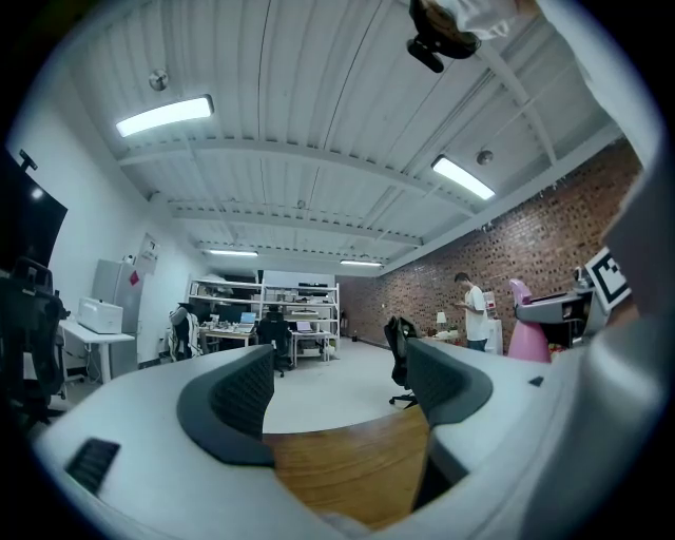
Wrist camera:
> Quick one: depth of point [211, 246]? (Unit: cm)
about 335.9 cm
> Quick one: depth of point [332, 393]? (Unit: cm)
about 186.3 cm
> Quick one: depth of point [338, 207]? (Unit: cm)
about 258.3 cm
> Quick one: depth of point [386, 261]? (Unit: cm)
about 494.2 cm
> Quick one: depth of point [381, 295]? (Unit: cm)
about 510.9 cm
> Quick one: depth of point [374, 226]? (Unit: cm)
about 315.8 cm
